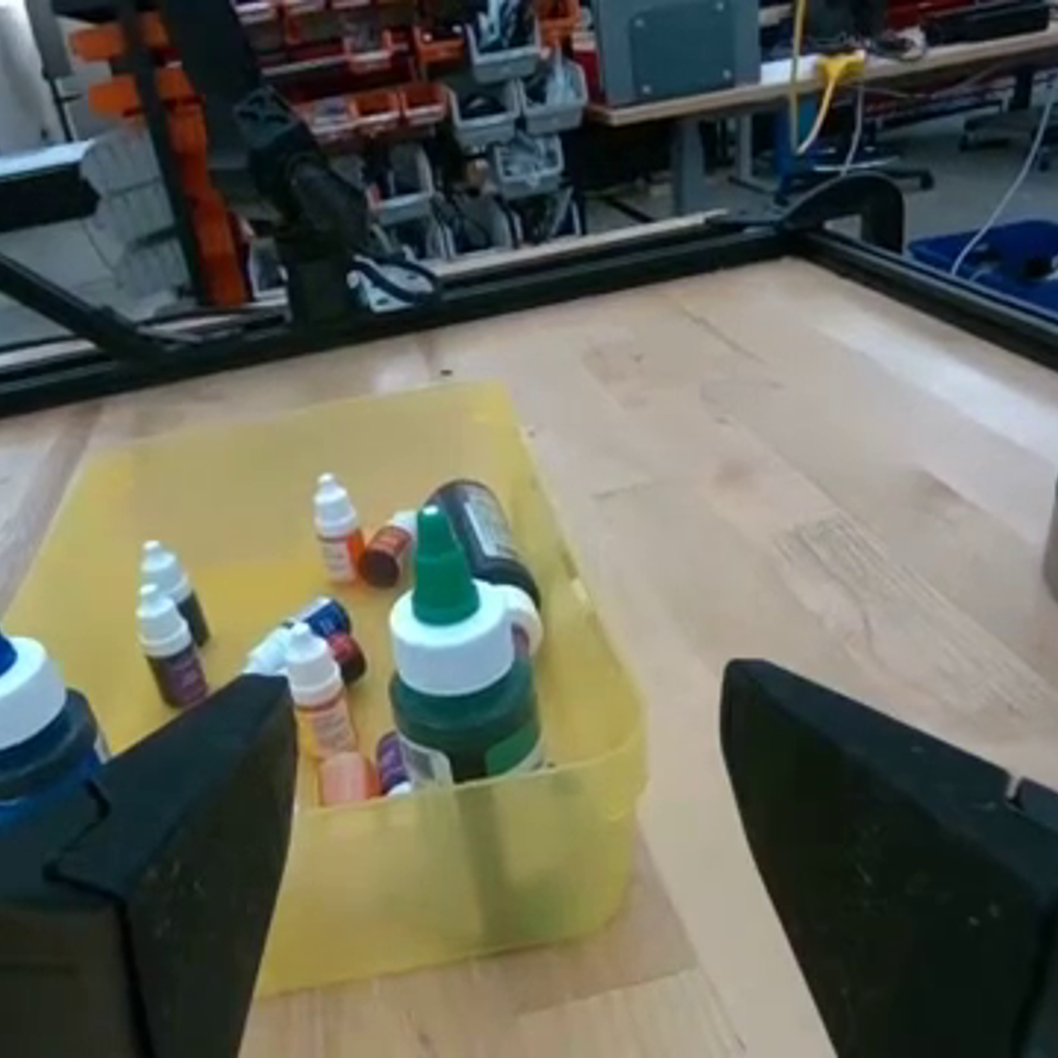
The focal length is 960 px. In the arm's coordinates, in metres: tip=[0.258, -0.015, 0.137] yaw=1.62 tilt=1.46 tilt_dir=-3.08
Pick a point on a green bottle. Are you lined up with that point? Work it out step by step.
Green bottle: at (465, 718)
Going straight down, the gripper lands: below the image
Error right in the image ≈ -0.011 m
Error up in the image ≈ 0.067 m
Image right, in the arm's axes = (cos(yaw), sin(yaw)) = (cos(1.62), sin(1.62)) = (-0.049, 0.999)
Image up, in the arm's axes = (-sin(yaw), cos(yaw)) = (-0.999, -0.049)
Move = error right × image right + error up × image up = -0.011 × (-0.049, 0.999) + 0.067 × (-0.999, -0.049) = (-0.066, -0.014) m
Target = tip + move = (0.258, -0.015) + (-0.066, -0.014) = (0.192, -0.029) m
Length of the move = √((-0.066)² + (-0.014)²) = 0.067 m
Lined up (within 0.02 m)? 0.067 ≥ 0.02, so no
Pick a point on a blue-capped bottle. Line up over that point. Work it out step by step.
Blue-capped bottle: at (22, 724)
Going straight down, the gripper lands: below the image
Error right in the image ≈ -0.107 m
Error up in the image ≈ 0.077 m
Image right, in the arm's axes = (cos(yaw), sin(yaw)) = (cos(1.62), sin(1.62)) = (-0.049, 0.999)
Image up, in the arm's axes = (-sin(yaw), cos(yaw)) = (-0.999, -0.049)
Move = error right × image right + error up × image up = -0.107 × (-0.049, 0.999) + 0.077 × (-0.999, -0.049) = (-0.072, -0.111) m
Target = tip + move = (0.258, -0.015) + (-0.072, -0.111) = (0.186, -0.126) m
Length of the move = √((-0.072)² + (-0.111)²) = 0.132 m
Lined up before the move (within 0.02 m)? 0.132 ≥ 0.02, so no
